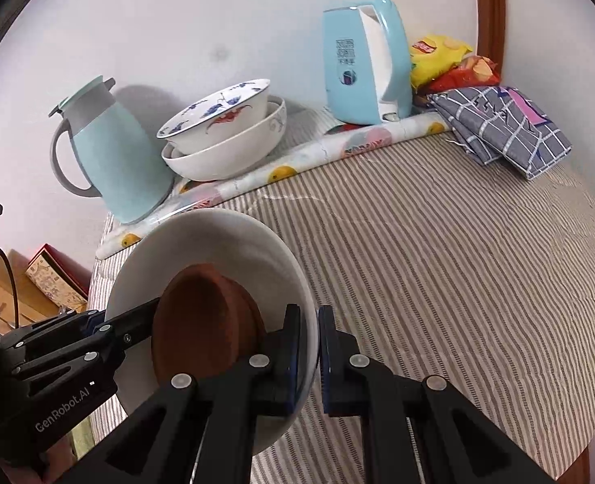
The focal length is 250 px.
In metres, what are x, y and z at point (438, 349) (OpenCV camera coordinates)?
(0.121, 0.093, 0.176)

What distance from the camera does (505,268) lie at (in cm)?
19.6

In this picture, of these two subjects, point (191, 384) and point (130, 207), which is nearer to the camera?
point (191, 384)

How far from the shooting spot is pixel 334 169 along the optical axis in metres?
0.323

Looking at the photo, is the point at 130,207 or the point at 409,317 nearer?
the point at 409,317

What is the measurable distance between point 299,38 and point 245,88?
13.9 cm

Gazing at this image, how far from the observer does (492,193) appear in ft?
0.818

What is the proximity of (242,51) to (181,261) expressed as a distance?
1.271ft

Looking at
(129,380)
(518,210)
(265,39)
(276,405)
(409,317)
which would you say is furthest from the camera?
(265,39)

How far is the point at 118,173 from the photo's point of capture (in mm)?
292

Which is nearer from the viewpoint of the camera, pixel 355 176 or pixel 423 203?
pixel 423 203

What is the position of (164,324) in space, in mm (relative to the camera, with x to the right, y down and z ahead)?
(-72, 44, 115)

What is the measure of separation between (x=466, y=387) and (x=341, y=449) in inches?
4.61

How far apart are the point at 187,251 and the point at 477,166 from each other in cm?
37.0

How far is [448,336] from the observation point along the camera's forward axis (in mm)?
179

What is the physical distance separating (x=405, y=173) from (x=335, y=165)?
9.5 centimetres

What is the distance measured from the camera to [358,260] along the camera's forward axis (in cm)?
24.1

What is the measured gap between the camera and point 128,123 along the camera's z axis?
0.914 ft

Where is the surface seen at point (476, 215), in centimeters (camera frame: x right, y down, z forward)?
(20.9, -3.3, 23.8)

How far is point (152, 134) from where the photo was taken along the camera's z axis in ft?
1.261

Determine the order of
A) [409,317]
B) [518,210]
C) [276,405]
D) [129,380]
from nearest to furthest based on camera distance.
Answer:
[276,405], [129,380], [409,317], [518,210]

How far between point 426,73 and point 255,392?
509mm

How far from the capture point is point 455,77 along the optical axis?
12.54 inches
